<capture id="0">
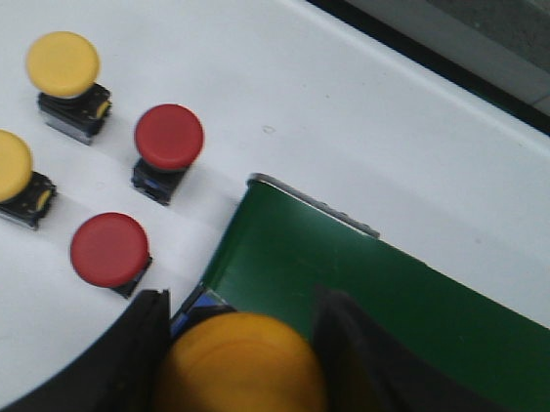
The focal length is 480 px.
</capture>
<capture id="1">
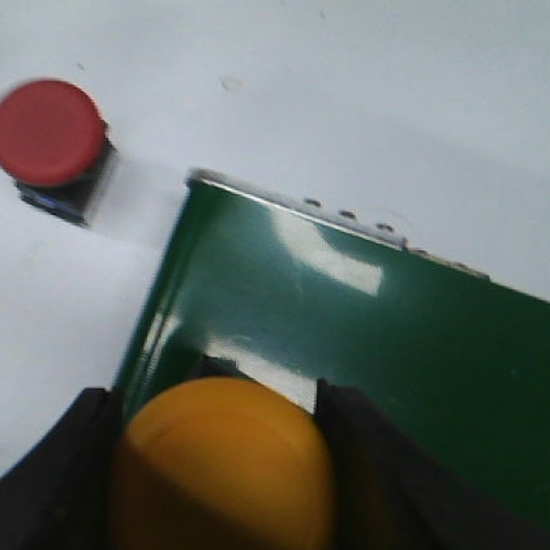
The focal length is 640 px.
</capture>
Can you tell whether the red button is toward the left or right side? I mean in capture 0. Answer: Left.
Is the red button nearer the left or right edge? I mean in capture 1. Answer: Left.
